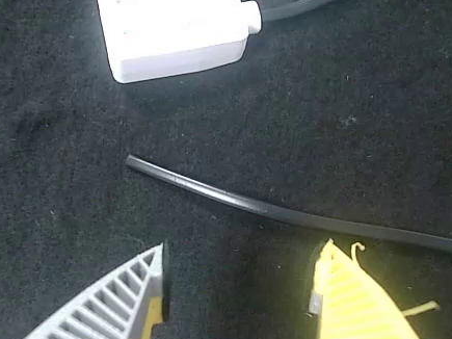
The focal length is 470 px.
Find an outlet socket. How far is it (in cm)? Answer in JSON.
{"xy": [175, 26], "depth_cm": 15.6}
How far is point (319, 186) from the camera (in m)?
0.16
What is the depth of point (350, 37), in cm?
17.6
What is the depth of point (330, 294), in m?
0.11
